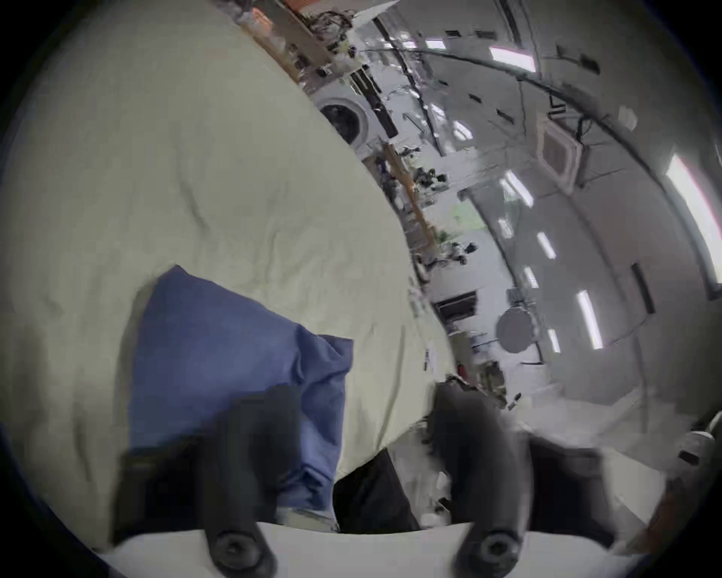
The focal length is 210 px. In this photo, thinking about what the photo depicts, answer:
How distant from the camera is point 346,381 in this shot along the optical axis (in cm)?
31.8

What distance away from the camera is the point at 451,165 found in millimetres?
5754

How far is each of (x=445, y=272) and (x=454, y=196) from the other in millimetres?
3258

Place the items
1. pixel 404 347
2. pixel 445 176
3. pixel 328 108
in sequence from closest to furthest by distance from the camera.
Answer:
pixel 404 347 → pixel 328 108 → pixel 445 176

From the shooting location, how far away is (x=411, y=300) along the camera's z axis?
2.917 feet

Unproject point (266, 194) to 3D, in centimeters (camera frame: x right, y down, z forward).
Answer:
(-13.8, -13.7, 27.2)

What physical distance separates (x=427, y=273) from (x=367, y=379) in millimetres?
4445

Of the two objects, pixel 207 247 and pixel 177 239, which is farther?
pixel 207 247

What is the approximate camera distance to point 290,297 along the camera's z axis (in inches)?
10.49

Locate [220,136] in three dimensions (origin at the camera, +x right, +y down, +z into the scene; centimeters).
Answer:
(-19.1, -20.7, 19.9)

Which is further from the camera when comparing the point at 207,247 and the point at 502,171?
the point at 502,171

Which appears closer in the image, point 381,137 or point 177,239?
point 177,239

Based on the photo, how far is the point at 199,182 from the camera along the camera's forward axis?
6.67 inches

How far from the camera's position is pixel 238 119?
23.6cm

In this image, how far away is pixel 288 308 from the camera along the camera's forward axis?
0.258 m

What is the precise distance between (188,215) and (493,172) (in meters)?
8.171

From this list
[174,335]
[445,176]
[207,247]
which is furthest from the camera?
[445,176]

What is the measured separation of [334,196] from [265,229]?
303mm

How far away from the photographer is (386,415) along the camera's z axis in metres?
0.397

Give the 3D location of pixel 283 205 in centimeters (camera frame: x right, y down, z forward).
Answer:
(-12.2, -13.2, 30.4)

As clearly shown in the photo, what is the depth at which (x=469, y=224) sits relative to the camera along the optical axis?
484.1cm

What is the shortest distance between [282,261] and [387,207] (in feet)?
3.424

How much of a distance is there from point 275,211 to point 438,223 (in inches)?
223.31
